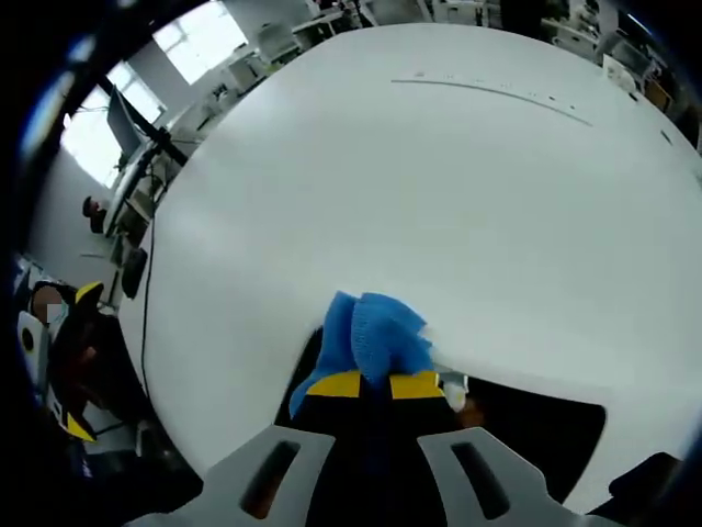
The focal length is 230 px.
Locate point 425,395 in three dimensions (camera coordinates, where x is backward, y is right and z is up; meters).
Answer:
(-0.081, 0.024, -0.051)

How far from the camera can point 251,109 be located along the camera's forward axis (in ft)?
1.214

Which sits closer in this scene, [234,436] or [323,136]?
[234,436]

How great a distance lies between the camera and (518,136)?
0.167 m

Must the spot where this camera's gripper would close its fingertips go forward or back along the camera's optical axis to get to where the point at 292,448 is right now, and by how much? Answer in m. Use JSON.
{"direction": "back", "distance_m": 0.074}

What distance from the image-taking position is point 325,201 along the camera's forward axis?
194 mm

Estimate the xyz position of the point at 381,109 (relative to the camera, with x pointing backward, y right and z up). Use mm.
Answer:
(-230, 20, 191)

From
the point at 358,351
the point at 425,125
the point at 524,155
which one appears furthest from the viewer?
the point at 425,125

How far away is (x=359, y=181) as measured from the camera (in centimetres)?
19.2

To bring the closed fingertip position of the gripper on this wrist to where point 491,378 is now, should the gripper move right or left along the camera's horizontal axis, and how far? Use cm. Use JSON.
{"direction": "right", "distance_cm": 6.4}

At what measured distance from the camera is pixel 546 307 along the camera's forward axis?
116 mm

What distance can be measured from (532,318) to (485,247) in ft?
0.191

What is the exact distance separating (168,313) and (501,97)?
510 mm

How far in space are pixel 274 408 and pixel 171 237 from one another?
0.319 meters

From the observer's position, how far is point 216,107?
2945mm

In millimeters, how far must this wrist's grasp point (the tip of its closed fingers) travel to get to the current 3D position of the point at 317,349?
46

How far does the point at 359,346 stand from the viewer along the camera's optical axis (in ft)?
0.339

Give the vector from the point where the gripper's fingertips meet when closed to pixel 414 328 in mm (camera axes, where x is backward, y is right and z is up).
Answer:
(17, 13, 26)

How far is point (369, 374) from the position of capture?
99 mm

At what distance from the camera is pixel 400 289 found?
0.489ft

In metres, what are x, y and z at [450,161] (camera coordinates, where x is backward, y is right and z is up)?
(-0.175, 0.074, 0.092)

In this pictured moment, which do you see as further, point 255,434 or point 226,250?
point 226,250

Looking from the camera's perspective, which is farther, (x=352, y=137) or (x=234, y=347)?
(x=352, y=137)

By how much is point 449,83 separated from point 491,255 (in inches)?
10.20

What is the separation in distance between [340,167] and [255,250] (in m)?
0.113

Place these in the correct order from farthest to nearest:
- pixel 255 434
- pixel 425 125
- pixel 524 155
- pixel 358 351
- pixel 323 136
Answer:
pixel 323 136 > pixel 425 125 > pixel 524 155 > pixel 255 434 > pixel 358 351

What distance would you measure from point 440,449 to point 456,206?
6.07 inches
